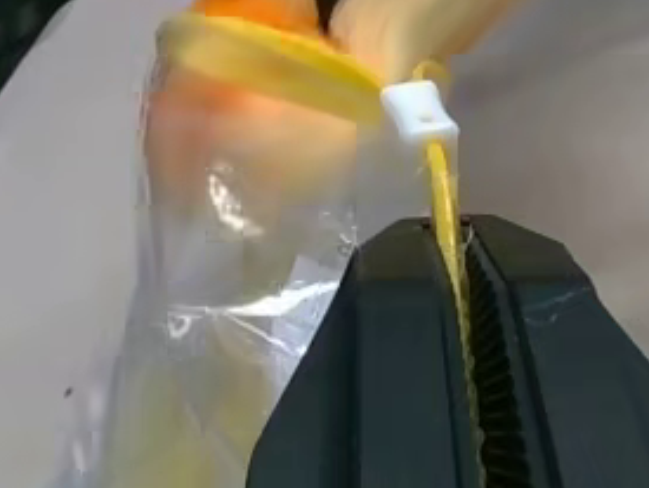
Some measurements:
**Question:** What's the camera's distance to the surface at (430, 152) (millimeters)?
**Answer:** 109 mm

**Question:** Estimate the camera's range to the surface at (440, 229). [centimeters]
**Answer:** 9.4 cm

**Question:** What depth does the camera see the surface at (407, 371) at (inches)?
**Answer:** 2.8 in

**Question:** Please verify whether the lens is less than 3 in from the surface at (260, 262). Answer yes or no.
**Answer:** No

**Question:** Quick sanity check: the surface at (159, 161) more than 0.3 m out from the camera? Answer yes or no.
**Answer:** No

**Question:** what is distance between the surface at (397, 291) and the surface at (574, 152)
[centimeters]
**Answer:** 15.5 cm

